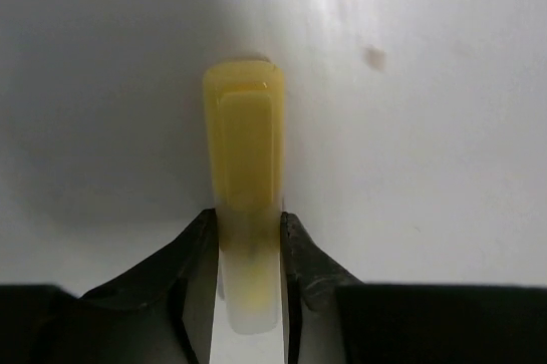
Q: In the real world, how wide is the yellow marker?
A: Around 0.9 in, I'd say.
